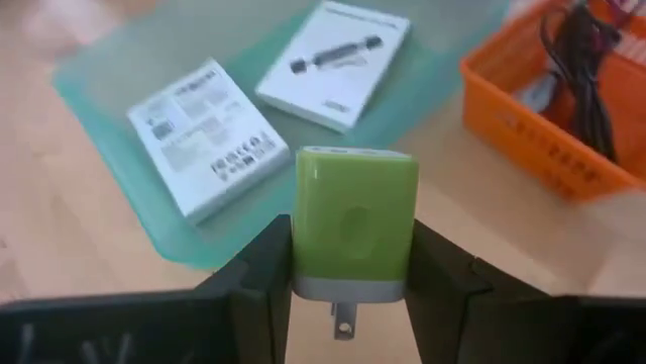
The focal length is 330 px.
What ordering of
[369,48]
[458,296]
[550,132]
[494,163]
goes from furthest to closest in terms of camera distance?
[369,48] → [494,163] → [550,132] → [458,296]

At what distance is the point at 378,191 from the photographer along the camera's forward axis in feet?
0.283

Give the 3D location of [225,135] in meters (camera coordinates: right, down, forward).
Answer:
(-0.072, -0.034, 0.243)

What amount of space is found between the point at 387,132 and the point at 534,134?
9.4cm

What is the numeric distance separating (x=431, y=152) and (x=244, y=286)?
0.201 m

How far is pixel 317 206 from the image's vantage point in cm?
8.6

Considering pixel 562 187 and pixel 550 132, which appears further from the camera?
pixel 562 187

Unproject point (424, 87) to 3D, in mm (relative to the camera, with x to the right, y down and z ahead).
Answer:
(81, -75, 260)

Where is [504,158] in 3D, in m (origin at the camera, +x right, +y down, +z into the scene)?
(0.126, -0.017, 0.225)

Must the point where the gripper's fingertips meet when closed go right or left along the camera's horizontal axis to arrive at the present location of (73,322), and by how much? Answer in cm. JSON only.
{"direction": "left", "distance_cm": 3.7}

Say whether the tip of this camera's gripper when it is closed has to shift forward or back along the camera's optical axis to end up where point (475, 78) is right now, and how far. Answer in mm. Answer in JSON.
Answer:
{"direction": "forward", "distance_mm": 77}

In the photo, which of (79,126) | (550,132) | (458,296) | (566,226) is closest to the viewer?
(458,296)

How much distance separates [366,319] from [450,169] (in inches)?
4.50

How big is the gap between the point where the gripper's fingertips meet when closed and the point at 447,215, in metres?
0.125

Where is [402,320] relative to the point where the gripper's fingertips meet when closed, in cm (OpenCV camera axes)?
(3.6, 6.1, 7.9)

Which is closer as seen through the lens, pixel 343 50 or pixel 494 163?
pixel 494 163

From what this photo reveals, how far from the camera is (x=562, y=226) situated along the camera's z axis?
0.200m

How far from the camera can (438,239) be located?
89 mm

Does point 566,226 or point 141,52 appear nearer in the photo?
point 566,226

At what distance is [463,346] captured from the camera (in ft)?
0.229

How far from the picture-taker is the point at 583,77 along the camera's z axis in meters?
0.197

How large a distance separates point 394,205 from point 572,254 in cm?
17.0

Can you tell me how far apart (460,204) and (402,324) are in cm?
8.5

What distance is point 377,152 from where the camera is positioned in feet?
0.309

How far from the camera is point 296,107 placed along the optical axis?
0.824ft

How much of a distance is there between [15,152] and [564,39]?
435mm

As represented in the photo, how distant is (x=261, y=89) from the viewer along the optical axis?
10.20 inches
